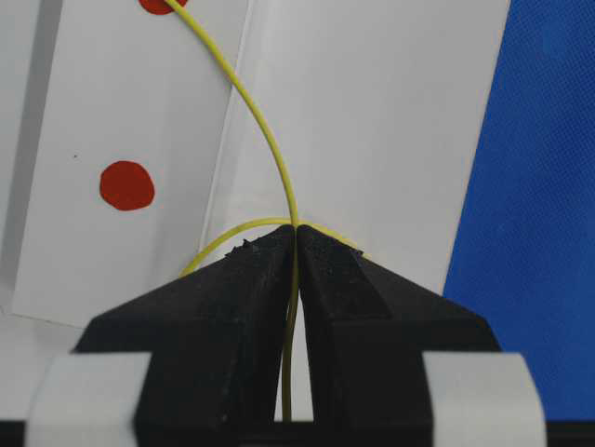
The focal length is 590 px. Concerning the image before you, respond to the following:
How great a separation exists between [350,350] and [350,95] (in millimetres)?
143

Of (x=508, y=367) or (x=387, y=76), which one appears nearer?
(x=508, y=367)

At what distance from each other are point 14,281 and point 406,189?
13.7 cm

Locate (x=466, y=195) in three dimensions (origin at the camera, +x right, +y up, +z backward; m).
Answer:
(0.065, 0.009, -0.213)

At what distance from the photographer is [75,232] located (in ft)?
0.596

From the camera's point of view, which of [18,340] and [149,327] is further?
[18,340]

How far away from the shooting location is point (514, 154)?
0.697 feet

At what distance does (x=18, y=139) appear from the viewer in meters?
0.193

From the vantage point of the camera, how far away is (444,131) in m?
0.206

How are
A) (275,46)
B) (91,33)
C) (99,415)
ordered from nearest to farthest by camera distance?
(99,415)
(91,33)
(275,46)

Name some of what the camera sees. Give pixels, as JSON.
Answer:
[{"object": "yellow wire", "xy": [271, 141]}]

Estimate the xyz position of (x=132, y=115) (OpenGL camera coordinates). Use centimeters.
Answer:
(-4.6, 3.1, -17.8)

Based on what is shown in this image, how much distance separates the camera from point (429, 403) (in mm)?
64

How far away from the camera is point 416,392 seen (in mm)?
65

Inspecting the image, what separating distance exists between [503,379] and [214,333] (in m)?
0.034

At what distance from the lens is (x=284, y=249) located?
0.462 feet

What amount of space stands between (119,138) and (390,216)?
0.095 meters

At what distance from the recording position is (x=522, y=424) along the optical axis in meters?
0.063
